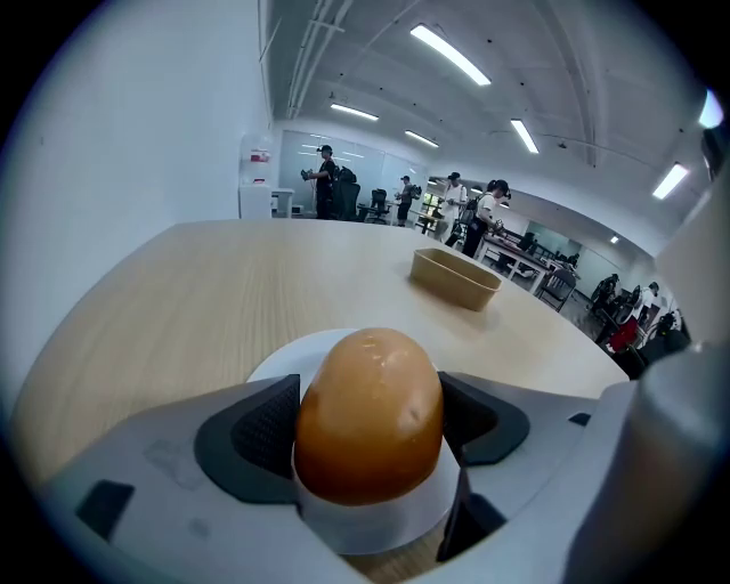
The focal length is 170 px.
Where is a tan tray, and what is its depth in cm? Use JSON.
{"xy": [449, 276], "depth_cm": 24.7}
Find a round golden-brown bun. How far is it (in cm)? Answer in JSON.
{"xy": [371, 414], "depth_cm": 6.7}
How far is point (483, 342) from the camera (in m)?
0.175
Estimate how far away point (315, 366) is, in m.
0.111
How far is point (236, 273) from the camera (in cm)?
20.6
